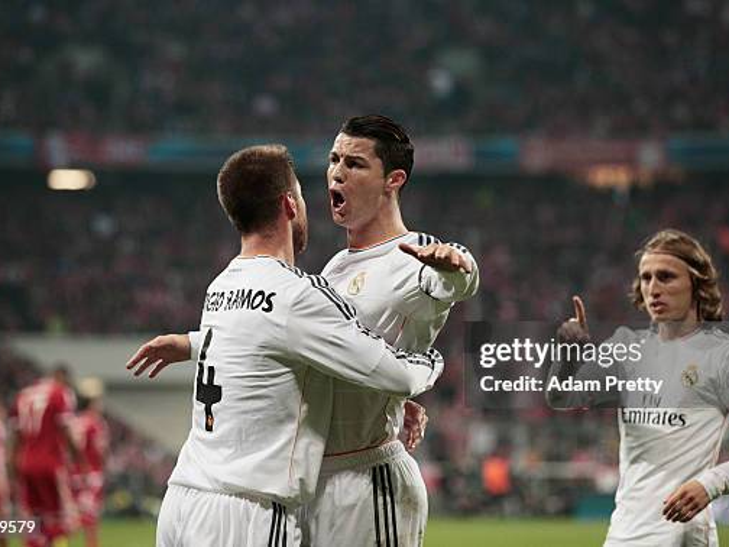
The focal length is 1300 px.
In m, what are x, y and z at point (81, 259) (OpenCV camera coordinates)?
(-7.64, -0.37, 35.21)

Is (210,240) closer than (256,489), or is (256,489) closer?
(256,489)

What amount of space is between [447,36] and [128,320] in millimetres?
14339

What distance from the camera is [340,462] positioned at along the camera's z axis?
194 inches

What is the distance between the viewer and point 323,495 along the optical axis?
4.90 metres

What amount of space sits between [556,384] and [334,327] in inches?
59.2

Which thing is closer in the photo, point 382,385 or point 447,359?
point 382,385

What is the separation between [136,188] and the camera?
124 ft

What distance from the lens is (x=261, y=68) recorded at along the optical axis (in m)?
39.9

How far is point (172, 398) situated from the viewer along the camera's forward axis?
106ft

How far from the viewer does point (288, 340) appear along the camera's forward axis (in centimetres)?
452

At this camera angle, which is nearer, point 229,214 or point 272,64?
point 229,214

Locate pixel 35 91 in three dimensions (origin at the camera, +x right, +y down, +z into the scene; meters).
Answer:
(-9.38, -5.17, 37.17)

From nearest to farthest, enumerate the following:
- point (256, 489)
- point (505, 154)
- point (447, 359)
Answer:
point (256, 489), point (447, 359), point (505, 154)

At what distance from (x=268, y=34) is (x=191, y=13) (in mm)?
2593

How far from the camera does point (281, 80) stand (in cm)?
3954

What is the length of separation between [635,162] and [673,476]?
31013 mm

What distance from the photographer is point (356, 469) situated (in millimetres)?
4946

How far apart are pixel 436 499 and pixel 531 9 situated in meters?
20.1

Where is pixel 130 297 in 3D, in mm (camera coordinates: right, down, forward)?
(-6106, 624, 34061)

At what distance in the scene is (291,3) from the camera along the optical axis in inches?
1634

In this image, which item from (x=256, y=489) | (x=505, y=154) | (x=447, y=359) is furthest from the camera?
(x=505, y=154)

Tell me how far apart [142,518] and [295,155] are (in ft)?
48.8
